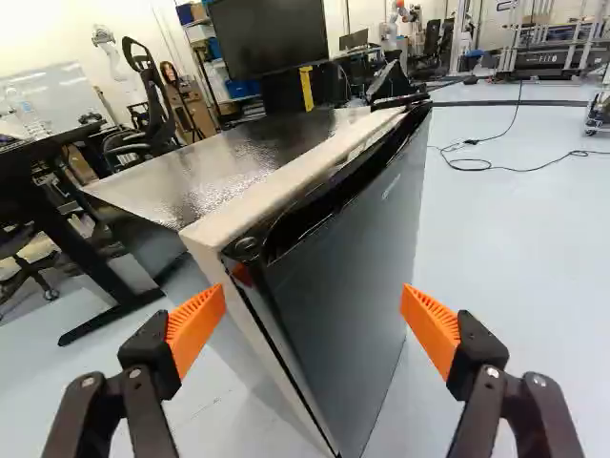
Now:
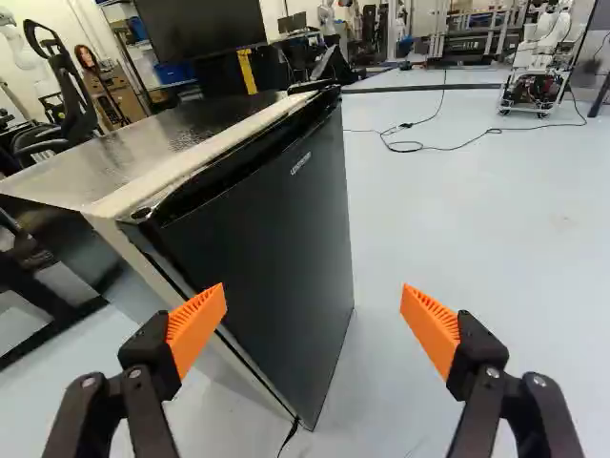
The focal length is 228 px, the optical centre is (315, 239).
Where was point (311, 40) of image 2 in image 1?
[370, 56]
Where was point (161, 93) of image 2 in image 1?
[229, 107]
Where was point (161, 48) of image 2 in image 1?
[233, 65]
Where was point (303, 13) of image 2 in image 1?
[365, 31]
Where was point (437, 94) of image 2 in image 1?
[508, 110]
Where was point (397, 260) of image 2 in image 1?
[459, 292]
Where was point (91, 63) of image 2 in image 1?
[173, 78]
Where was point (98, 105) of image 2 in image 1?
[176, 115]
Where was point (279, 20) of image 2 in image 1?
[341, 38]
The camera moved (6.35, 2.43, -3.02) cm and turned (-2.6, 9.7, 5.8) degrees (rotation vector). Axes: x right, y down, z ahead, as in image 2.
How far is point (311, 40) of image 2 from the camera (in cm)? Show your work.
In image 1: (370, 56)
Lens distortion: small
Without the rotation = (370, 56) rotated by (2.6, -9.7, -5.8) degrees = (312, 39)
Shift in x = 312 - 311 = 1 px, too small to triangulate
Depth by eye ~ 509.9 cm
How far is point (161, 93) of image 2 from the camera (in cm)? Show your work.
In image 1: (229, 107)
Lens distortion: small
Without the rotation = (229, 107) rotated by (2.6, -9.7, -5.8) degrees = (162, 93)
Shift in x = 162 - 161 = 1 px, too small to triangulate
Depth by eye ~ 383.8 cm
